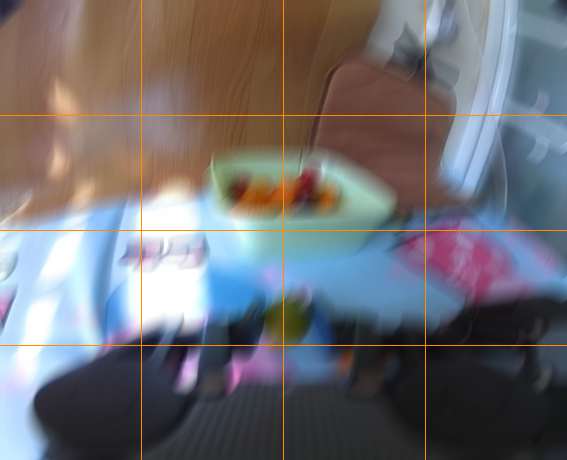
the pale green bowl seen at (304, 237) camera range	22 centimeters.
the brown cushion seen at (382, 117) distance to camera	41 centimeters.
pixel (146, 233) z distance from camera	24 centimeters.
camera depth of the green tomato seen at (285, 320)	14 centimeters.
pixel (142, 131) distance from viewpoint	30 centimeters.
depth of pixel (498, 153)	38 centimeters.
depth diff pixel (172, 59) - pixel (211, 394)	19 centimeters.
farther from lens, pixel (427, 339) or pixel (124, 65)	Pixel (124, 65).
